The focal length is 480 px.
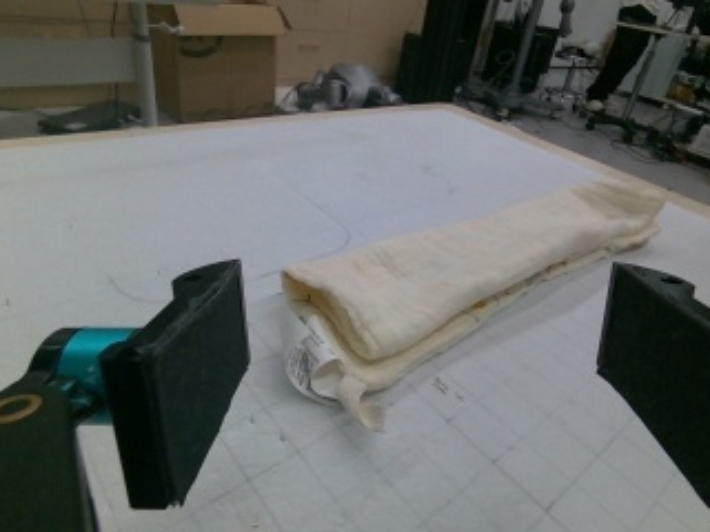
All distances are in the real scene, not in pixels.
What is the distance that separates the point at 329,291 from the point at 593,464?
131mm

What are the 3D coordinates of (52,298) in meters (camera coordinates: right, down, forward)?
(-0.143, 0.015, 0.234)

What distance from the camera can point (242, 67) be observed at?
7.823ft

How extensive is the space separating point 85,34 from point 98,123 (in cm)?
46.5

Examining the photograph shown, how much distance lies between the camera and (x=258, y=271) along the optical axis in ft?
0.891

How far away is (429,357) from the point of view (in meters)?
0.229

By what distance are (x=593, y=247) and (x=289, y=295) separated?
0.696 ft

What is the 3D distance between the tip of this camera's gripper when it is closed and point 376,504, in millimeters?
91

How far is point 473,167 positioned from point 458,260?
21.9 cm

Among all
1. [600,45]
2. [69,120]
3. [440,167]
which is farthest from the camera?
[600,45]

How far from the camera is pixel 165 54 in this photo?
2.225 m

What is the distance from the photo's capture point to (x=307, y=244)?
0.302 metres

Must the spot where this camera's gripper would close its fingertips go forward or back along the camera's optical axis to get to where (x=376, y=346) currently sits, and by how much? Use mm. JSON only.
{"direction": "forward", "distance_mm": 91}

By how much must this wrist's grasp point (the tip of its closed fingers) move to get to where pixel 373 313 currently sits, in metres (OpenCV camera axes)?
(-0.006, 0.014, 0.103)

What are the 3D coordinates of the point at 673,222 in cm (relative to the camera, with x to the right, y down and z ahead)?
(28.6, -3.9, 41.7)

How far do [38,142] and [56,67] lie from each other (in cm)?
157.9

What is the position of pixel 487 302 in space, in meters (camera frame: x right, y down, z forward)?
(0.073, 0.020, 0.261)

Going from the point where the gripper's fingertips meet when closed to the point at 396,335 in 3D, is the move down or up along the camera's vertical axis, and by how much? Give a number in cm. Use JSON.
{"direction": "down", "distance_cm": 2.3}

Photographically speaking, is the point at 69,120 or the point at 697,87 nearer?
the point at 69,120

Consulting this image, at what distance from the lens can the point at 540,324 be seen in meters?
0.262

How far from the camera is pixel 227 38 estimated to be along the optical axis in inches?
89.24

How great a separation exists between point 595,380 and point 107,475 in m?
0.211

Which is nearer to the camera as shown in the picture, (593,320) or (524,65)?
(593,320)

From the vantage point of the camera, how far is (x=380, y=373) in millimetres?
207

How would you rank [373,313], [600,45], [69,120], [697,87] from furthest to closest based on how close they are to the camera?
1. [600,45]
2. [697,87]
3. [69,120]
4. [373,313]

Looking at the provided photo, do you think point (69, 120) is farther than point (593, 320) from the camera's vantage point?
Yes

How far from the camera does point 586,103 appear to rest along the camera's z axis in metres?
3.538
